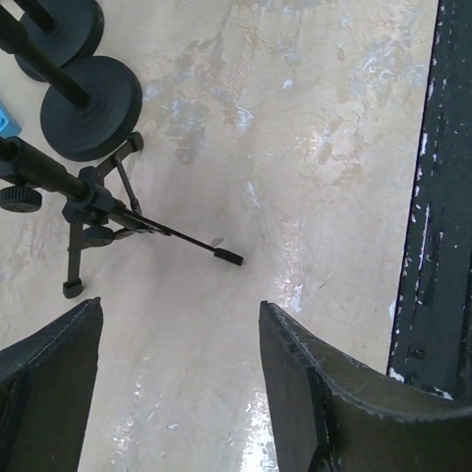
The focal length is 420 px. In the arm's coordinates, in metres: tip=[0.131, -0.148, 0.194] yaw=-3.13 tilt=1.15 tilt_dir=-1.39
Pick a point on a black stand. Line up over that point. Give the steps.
Black stand: pixel (89, 112)
Where the gripper would land: (275, 335)
Offset right in the picture ≈ -0.164 m
Offset up in the picture ≈ 0.209 m
Picture right, in the arm's axes = (cos(yaw), sin(yaw)) = (cos(-3.13), sin(-3.13)) = (-1.000, -0.012)
Picture up, in the arm's axes = (-sin(yaw), cos(yaw)) = (0.012, -1.000)
Move = offset right * picture right + offset up * picture up = -0.164 * (-1.000, -0.012) + 0.209 * (0.012, -1.000) = (0.167, -0.207) m
Goal = tip + move = (0.131, -0.148) + (0.167, -0.207) = (0.298, -0.355) m
Distance to move = sqrt(0.167^2 + (-0.207)^2) = 0.266 m
Lined up already (within 0.02 m)? 0.266 >= 0.02, so no
